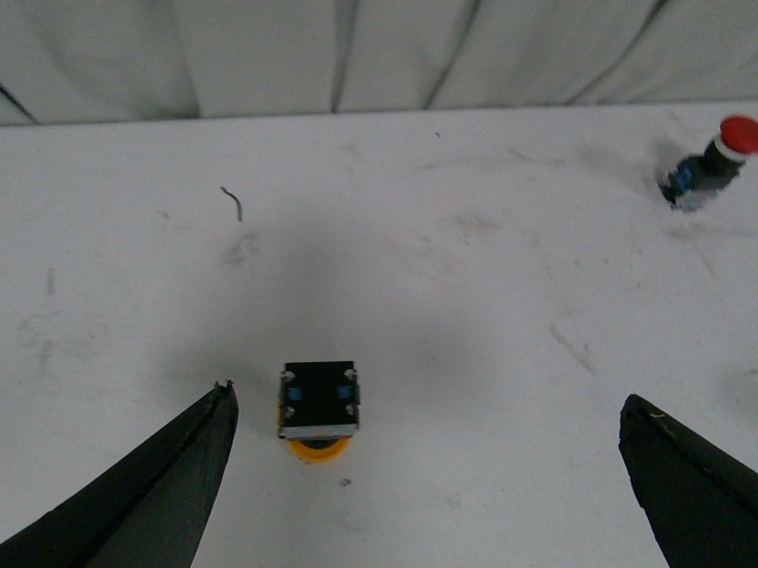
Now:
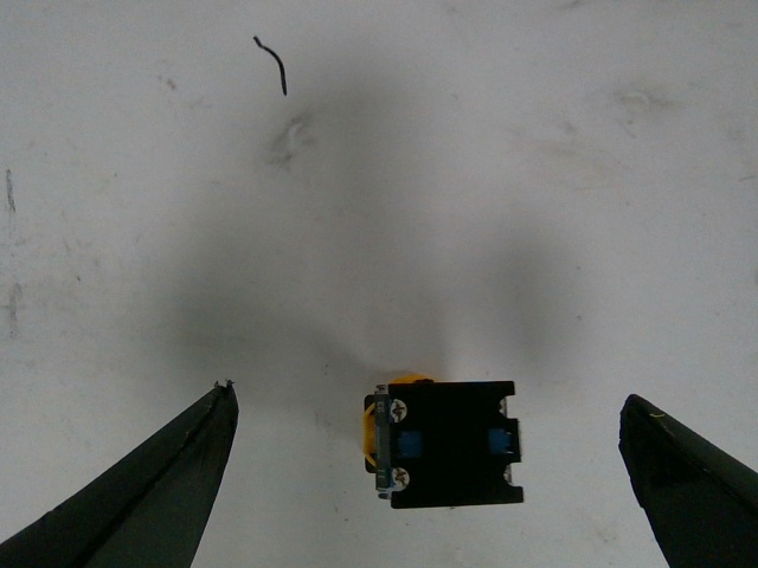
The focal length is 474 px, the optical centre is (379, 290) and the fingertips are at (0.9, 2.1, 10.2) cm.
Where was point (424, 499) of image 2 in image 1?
[302, 422]
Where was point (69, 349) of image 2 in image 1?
[82, 383]
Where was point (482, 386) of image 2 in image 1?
[337, 363]
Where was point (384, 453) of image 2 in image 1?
[281, 399]
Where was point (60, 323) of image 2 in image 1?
[78, 366]
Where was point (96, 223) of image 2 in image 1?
[107, 301]
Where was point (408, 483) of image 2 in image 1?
[293, 413]
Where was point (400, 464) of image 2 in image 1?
[289, 404]
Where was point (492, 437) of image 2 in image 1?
[340, 390]
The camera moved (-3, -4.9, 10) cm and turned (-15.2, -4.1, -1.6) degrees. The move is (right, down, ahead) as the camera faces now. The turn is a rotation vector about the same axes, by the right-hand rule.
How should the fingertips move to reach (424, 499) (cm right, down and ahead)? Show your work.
Same point in image 1: (302, 422)
Lens distortion: small
With the camera's turn undone = (302, 422) rotated by (15.2, 4.1, 1.6) degrees = (337, 291)
Disparity in y = 291 - 499 = -208 px
Pixels from centre = 291 - 290 = 1 px
Depth = (focal length * move down - pixels from centre * move ahead) / disparity = (474 * (-4.9) - 1 * 10) / (-208) = (-2322.6 - 10) / (-208) = -2332.6 / (-208) = 11.2 cm
Right of the camera = (x - centre x) * depth / focal length = (424 - 379) * 11.2 / 474 = 1.1 cm
Down from the camera = (y - centre y) * depth / focal length = (499 - 290) * 11.2 / 474 = 4.9 cm
From the fingertips = (right, down, depth) - fingertips = (1.1, 4.9, 11.2) - (0.9, 2.1, 10.2) = (0.2, 2.8, 1.0) cm
If I closed now, would that point be between the fingertips? no
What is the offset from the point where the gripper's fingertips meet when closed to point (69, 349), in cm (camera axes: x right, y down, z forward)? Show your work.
Same point in image 1: (82, 383)
Lens distortion: small
With the camera's turn undone = (82, 383) rotated by (15.2, 4.1, 1.6) degrees = (130, 247)
Disparity in y = 247 - 349 = -102 px
Pixels from centre = 247 - 290 = -43 px
Depth = (focal length * move down - pixels from centre * move ahead) / disparity = (474 * (-4.9) - (-43) * 10) / (-102) = (-2322.6 - (-430)) / (-102) = -1892.6 / (-102) = 18.6 cm
Right of the camera: about -12.4 cm
Down from the camera: about 2.3 cm
From the fingertips = (right, down, depth) - fingertips = (-12.4, 2.3, 18.6) - (0.9, 2.1, 10.2) = (-13.3, 0.2, 8.4) cm
If I closed now, would that point be between the fingertips? no
